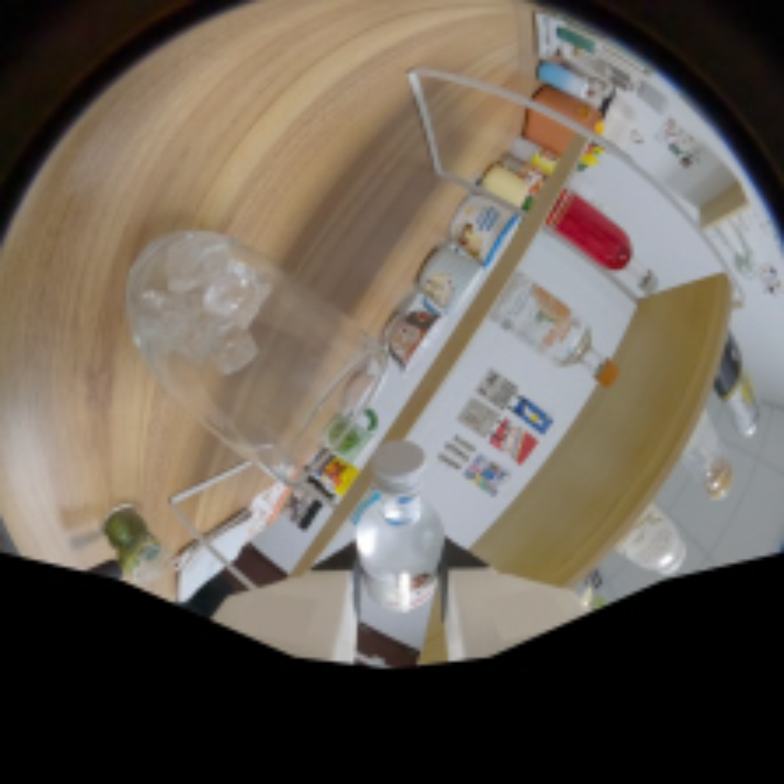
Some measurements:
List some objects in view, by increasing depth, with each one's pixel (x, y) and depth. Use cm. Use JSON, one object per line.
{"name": "clear plastic pitcher", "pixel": [253, 355], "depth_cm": 8.1}
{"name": "ice cube", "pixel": [236, 348], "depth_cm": 8.2}
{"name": "ice cube", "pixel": [204, 334], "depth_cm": 8.3}
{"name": "ice cube", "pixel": [236, 299], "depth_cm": 8.6}
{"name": "ice cube", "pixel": [152, 299], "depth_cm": 8.7}
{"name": "ice cube", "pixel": [183, 264], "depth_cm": 8.9}
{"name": "red bottle", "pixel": [579, 222], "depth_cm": 15.3}
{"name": "clear acrylic stand", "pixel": [190, 526], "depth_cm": 23.5}
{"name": "white food can", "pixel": [481, 229], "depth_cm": 48.7}
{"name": "white food can", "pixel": [449, 274], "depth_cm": 52.1}

